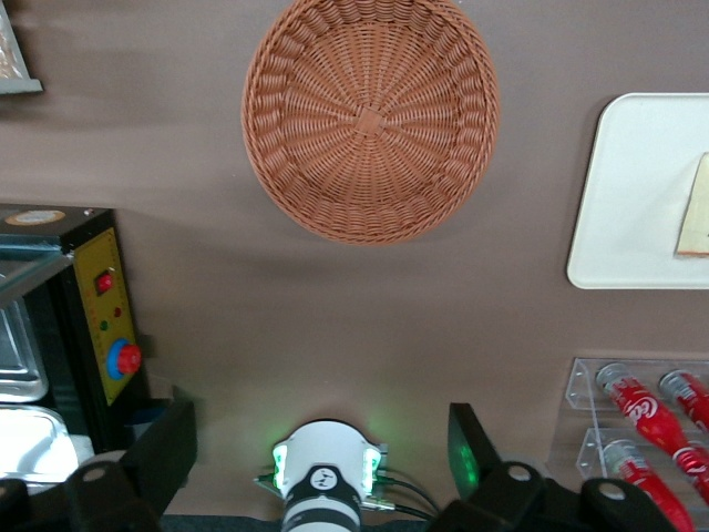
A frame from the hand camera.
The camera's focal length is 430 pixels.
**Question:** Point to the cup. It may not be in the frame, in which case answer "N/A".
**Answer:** N/A

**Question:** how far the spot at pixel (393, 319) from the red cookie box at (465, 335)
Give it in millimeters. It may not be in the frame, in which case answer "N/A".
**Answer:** N/A

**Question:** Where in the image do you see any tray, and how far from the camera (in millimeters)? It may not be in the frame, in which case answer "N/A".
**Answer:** (632, 200), 580 millimeters

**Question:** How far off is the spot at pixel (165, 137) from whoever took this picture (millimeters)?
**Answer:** 553

